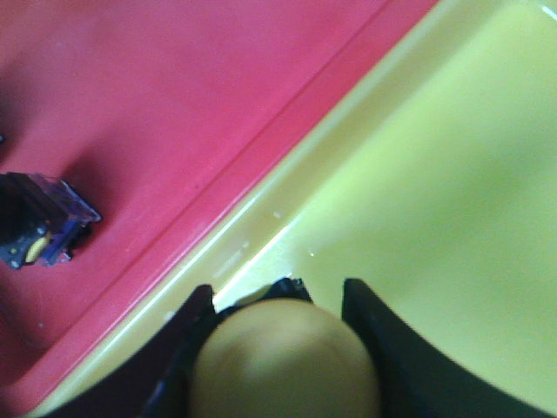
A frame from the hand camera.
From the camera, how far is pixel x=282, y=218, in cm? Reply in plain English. Looks like 19.3 cm.
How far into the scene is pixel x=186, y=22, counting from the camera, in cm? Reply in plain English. Approximately 21.8 cm.
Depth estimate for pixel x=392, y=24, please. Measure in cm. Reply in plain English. 16.7 cm from the camera.
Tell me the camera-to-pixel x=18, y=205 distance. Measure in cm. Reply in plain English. That's 17.8 cm.
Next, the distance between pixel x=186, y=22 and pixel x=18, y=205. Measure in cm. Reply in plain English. Estimated: 11.7 cm.
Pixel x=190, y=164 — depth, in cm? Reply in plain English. Around 21.1 cm.
